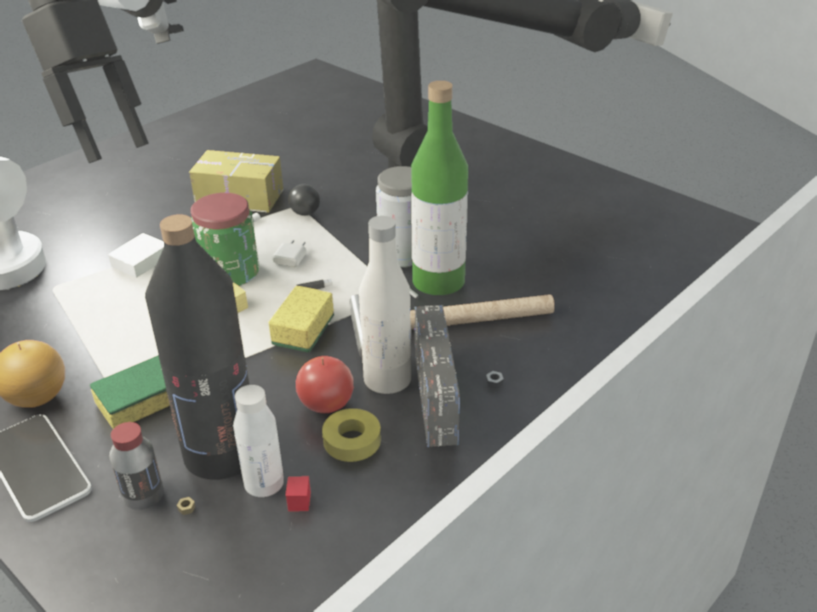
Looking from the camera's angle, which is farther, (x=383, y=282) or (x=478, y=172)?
(x=478, y=172)

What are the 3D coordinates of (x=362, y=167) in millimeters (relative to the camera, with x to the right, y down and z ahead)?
(-81, -245, 1587)

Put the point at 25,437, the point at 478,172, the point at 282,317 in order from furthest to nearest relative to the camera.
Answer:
1. the point at 478,172
2. the point at 282,317
3. the point at 25,437

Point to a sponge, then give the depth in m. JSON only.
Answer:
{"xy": [301, 319], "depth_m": 1.171}

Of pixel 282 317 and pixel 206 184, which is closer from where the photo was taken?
pixel 282 317

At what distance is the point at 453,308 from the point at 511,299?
0.276ft

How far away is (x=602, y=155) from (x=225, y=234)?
2346 millimetres

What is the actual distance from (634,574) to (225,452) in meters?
0.598

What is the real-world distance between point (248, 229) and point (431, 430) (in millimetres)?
426

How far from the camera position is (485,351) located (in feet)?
3.863

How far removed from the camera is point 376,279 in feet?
3.360

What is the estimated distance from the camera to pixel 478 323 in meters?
1.225

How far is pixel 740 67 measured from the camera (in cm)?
371.9

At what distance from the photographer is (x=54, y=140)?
347.4cm

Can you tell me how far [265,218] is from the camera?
1.451 metres

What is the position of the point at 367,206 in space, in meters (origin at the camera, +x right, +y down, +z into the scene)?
(-0.068, -0.166, 1.480)

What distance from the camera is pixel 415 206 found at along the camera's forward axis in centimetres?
121.3

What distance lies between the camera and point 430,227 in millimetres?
1213

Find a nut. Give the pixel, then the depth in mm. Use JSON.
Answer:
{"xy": [494, 379], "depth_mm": 1133}
